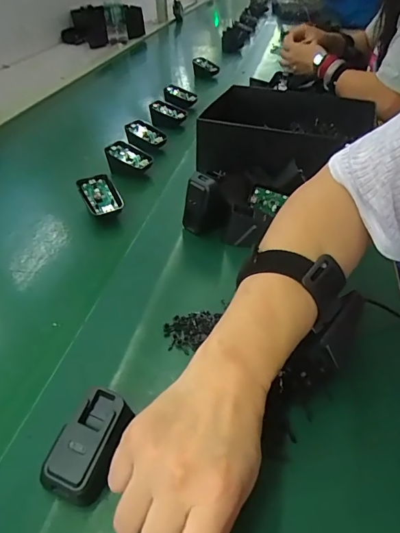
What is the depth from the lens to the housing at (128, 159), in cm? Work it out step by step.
Edges: (106, 158), (152, 158)
Actual span parallel to the image plane ≈ 7.2 cm
Span in the image = 152 - 106 = 46 px
Focal length ≈ 420 px
Depth = focal length × actual span / span in the image = 420 × 7.2 / 46 = 65.7 cm
